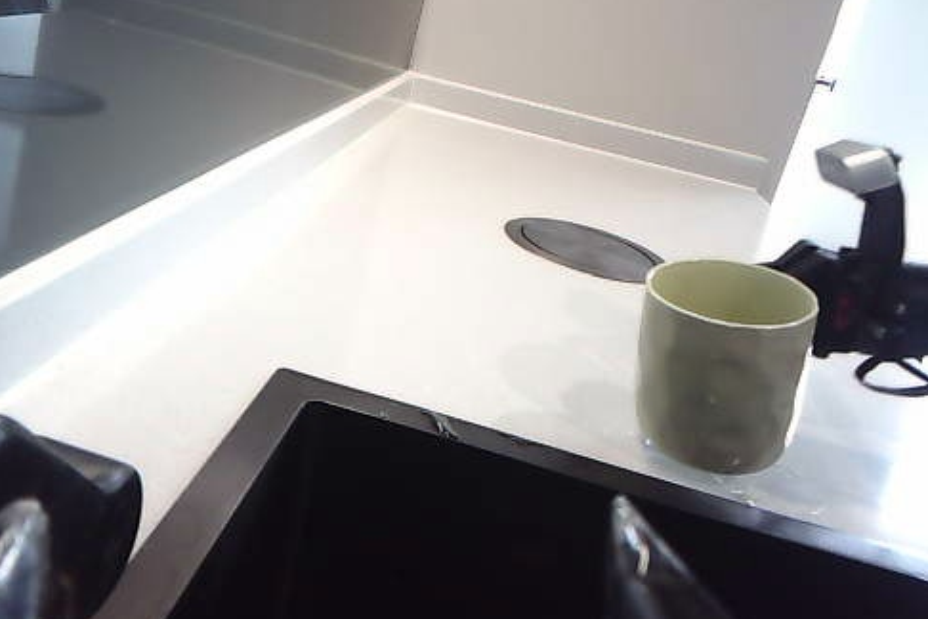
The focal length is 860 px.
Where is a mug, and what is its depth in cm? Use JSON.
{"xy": [724, 365], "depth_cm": 44.9}
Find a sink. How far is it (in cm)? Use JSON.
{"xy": [409, 533], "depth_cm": 46.5}
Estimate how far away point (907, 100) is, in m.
2.73
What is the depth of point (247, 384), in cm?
47.4
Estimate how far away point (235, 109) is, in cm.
69.8
